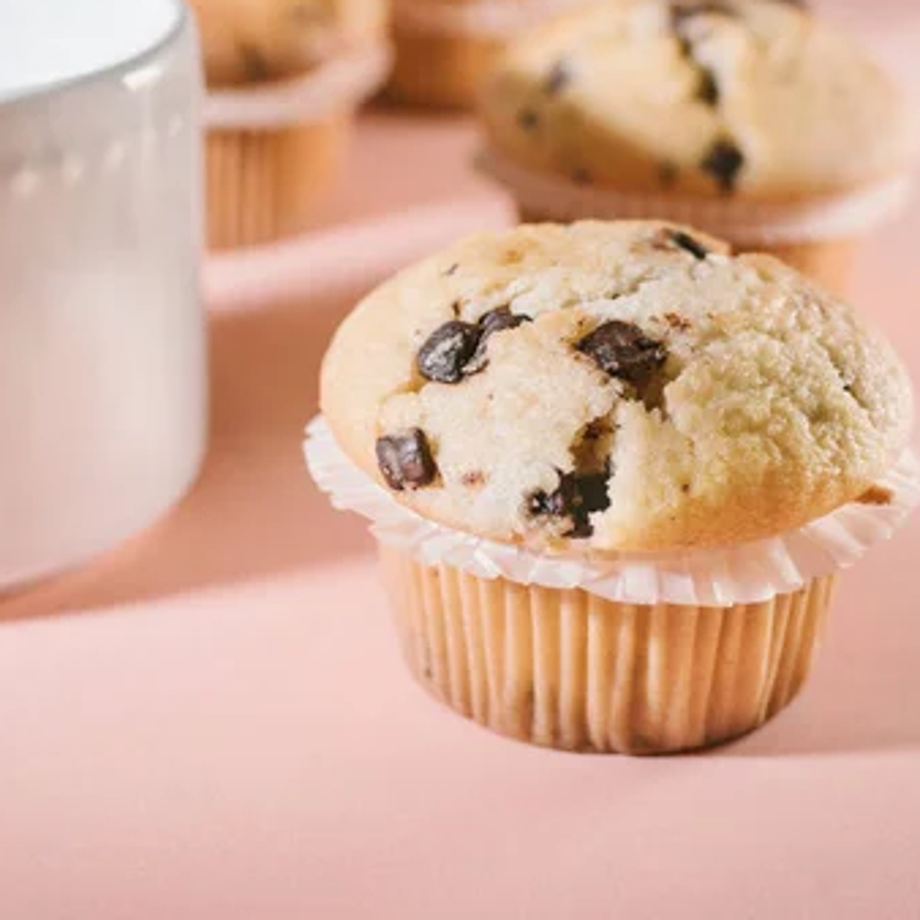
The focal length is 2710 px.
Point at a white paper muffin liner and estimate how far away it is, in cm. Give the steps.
Location: (630, 570)
Opposite edges: (325, 494), (885, 537)
Apparent span = √((885 − 325)² + (537 − 494)²) = 562 px
True span ≈ 6.6 cm
Depth = focal length × true span ÷ apparent span = 2710 × 6.6 ÷ 562 = 31.8 cm
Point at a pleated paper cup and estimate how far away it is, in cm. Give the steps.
Location: (611, 621)
Opposite edges: (393, 611), (823, 627)
Apparent span = √((823 − 393)² + (627 − 611)²) = 430 px
True span ≈ 5.2 cm
Depth = focal length × true span ÷ apparent span = 2710 × 5.2 ÷ 430 = 32.8 cm
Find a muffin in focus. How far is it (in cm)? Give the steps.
Location: (611, 477)
Opposite edges: (322, 406), (888, 532)
Apparent span = √((888 − 322)² + (532 − 406)²) = 580 px
True span ≈ 7.0 cm
Depth = focal length × true span ÷ apparent span = 2710 × 7.0 ÷ 580 = 32.7 cm
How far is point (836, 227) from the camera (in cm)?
42.3
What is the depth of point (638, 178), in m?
0.422
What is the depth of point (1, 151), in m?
0.332
